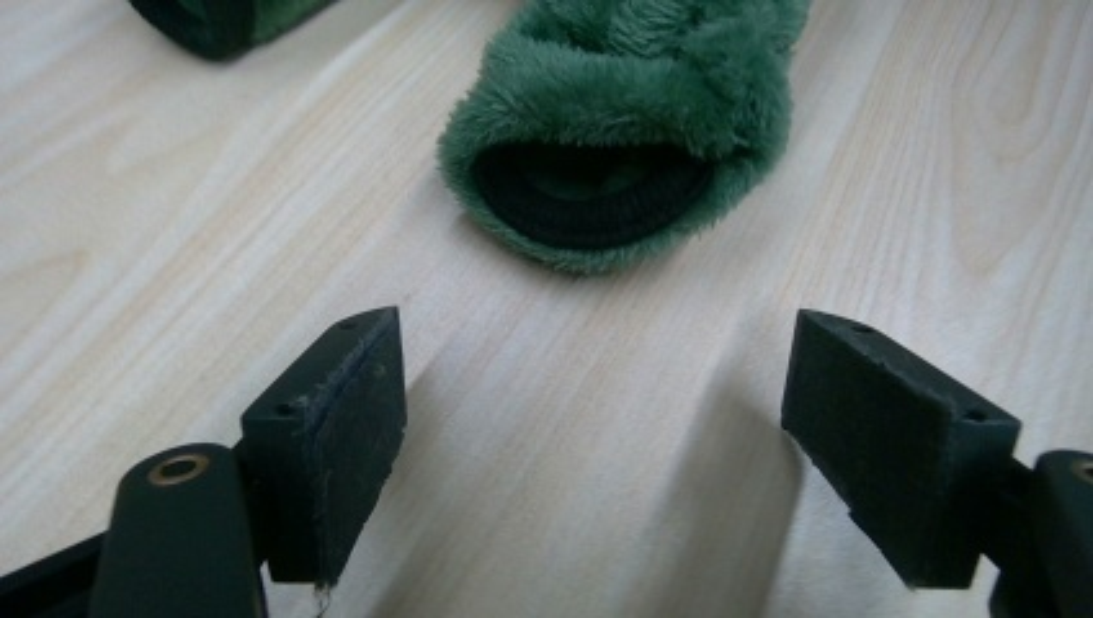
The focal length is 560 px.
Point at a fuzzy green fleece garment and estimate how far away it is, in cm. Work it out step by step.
Location: (612, 137)
Opposite edges: (444, 136), (787, 136)
Size in pixels = 787 - 444 = 343 px
Physical size ~ 6.4 cm
Distance = focal length * physical size / size in pixels = 560 * 6.4 / 343 = 10.4 cm
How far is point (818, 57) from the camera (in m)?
0.151
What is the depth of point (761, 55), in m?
0.096
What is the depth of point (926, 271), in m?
0.122
